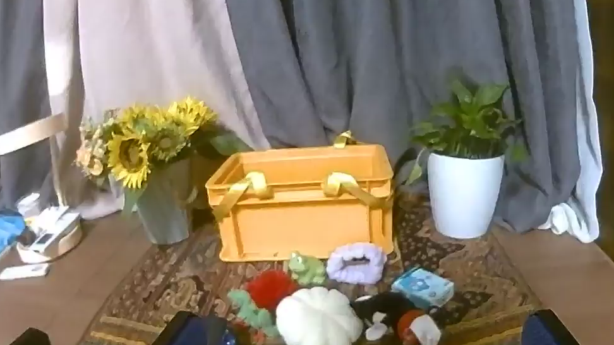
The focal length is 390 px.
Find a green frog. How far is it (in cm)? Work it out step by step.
Location: (304, 266)
Endpoints: (287, 265), (326, 277)
Span in pixels = √((326 - 287)² + (277 - 265)²) = 41 px
Real span ≈ 6.1 cm
Distance = focal length · real span / span in pixels = 390 · 6.1 / 41 = 58.0 cm
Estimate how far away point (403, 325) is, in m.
0.399
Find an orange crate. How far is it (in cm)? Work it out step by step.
Location: (304, 208)
Endpoints: (212, 209), (393, 197)
Span in pixels = √((393 - 212)² + (209 - 197)²) = 181 px
Real span ≈ 28.2 cm
Distance = focal length · real span / span in pixels = 390 · 28.2 / 181 = 60.8 cm
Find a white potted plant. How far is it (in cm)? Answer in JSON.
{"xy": [464, 193], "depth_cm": 64.3}
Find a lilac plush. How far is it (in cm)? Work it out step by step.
Location: (355, 262)
Endpoints: (327, 260), (384, 266)
Span in pixels = √((384 - 327)² + (266 - 260)²) = 57 px
Real span ≈ 8.3 cm
Distance = focal length · real span / span in pixels = 390 · 8.3 / 57 = 56.8 cm
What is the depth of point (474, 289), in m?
0.543
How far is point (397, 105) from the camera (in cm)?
73.4
